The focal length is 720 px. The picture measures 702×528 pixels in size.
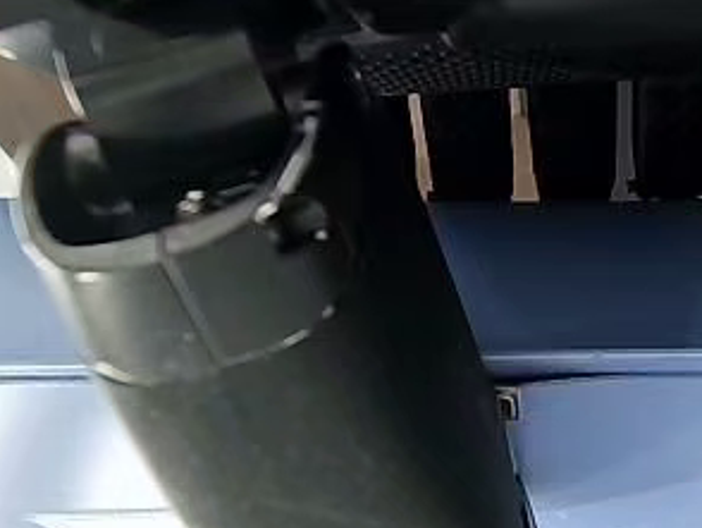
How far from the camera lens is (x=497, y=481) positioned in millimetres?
70

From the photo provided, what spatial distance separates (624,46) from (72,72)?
0.145 ft

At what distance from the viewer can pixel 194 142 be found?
0.060m

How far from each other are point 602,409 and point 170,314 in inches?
2.27

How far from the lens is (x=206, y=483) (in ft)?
0.208

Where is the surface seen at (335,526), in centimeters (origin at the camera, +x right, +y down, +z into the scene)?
(-0.1, 2.3, 6.4)

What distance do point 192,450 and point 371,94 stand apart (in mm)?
34

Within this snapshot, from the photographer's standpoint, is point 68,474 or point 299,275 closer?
point 299,275

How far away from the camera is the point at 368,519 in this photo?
6.4cm

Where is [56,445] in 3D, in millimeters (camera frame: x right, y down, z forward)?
(-45, 29, 124)

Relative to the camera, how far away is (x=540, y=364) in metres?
0.085

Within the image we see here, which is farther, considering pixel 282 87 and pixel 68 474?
pixel 68 474

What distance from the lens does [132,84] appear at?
0.193 feet

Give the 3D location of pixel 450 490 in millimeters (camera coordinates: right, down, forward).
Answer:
(9, 21, 65)

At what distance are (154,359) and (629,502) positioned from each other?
0.076 metres

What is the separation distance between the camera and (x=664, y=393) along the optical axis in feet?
0.284

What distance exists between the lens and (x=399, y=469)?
62 millimetres

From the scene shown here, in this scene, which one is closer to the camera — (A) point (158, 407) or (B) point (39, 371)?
(A) point (158, 407)

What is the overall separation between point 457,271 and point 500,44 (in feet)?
0.141

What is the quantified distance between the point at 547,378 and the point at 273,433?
0.131 feet

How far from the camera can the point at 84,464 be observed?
127 mm
